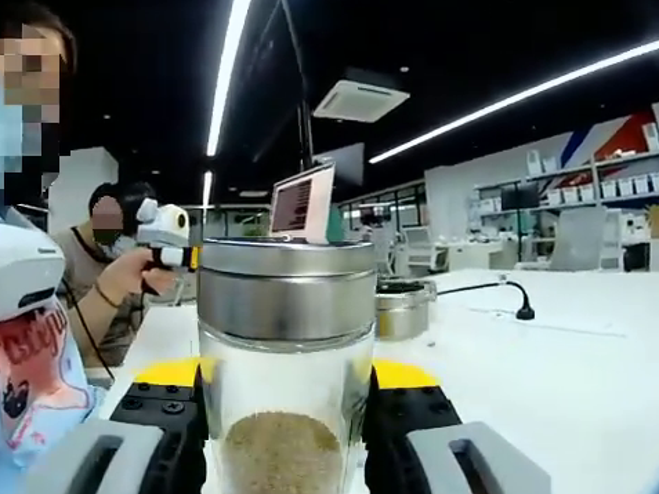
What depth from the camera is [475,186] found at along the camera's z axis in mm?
4855

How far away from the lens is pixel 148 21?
145.2cm

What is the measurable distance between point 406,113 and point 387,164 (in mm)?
1890

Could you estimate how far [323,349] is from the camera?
0.07 metres

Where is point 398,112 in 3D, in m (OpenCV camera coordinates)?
(1.019, -1.855, 3.698)

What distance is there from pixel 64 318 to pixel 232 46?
239.6 cm

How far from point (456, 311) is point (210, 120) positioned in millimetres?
3956

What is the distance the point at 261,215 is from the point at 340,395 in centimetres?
532.6

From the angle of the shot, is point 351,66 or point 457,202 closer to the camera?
point 351,66

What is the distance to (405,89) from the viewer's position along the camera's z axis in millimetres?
2979

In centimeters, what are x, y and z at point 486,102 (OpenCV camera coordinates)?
(226.9, -192.3, 325.7)

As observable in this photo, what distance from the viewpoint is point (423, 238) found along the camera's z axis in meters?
3.85

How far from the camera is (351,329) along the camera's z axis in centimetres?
8.0

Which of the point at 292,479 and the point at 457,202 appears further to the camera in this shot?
the point at 457,202

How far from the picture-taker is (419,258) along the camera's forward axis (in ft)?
12.71

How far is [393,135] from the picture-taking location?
453.0 cm

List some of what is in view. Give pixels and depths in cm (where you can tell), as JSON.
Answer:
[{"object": "steel lid", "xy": [286, 302], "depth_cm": 7.1}, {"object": "white bench", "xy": [596, 382]}]

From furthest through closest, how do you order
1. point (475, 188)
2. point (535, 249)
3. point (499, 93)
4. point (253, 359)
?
point (475, 188) > point (535, 249) > point (499, 93) > point (253, 359)
